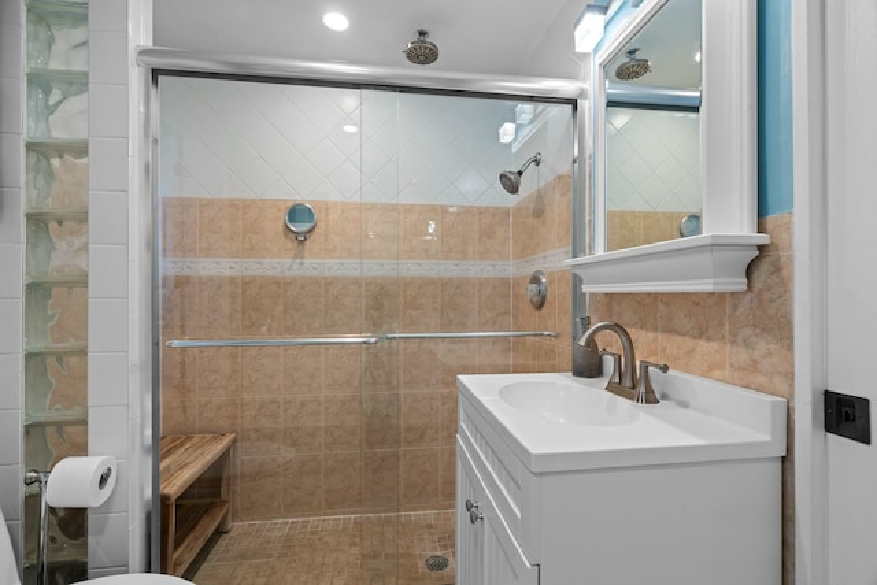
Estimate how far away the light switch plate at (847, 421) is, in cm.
63.2
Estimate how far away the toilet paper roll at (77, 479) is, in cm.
118.8
